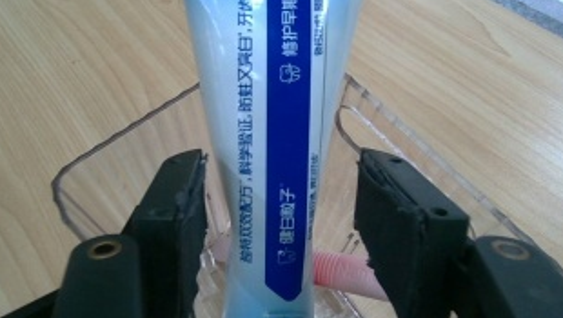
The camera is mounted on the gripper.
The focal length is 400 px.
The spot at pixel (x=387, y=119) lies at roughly 10.1 in from the camera.
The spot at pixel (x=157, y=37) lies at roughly 11.5 in from the camera.
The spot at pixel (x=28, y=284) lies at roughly 7.6 in from the camera.
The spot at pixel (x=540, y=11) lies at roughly 50.1 in from the camera.
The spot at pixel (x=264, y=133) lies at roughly 4.0 in from the camera.
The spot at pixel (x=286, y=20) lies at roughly 3.1 in from the camera.
